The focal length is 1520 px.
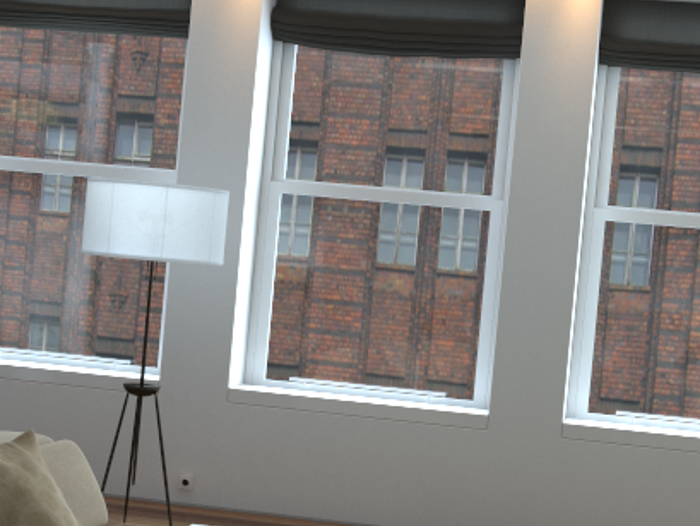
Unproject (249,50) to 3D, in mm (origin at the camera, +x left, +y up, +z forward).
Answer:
(553, 1165, 8378)

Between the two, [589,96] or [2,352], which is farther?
[2,352]

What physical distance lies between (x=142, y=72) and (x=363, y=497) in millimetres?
2773

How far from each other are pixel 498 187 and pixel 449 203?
0.29 m

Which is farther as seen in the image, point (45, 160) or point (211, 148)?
point (45, 160)

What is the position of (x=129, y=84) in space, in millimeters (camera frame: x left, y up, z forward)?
(1283, 1035, 8896)

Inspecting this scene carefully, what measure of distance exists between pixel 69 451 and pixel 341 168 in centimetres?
344

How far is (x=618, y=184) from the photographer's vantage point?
27.4 feet

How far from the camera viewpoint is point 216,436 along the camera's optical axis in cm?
839

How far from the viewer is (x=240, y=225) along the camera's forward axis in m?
8.38

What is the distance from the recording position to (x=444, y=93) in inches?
337

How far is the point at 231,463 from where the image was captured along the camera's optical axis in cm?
838

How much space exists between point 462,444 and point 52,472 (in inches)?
128

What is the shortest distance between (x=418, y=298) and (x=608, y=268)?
1.07 meters

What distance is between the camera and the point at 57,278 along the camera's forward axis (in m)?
8.92

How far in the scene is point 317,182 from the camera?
8674 millimetres

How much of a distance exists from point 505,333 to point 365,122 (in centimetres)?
149

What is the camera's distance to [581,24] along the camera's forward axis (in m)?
8.04

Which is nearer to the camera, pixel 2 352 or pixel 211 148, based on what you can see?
pixel 211 148

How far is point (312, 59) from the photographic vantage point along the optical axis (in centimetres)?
869

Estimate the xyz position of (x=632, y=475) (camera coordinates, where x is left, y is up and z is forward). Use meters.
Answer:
(-1.49, -1.12, 7.97)
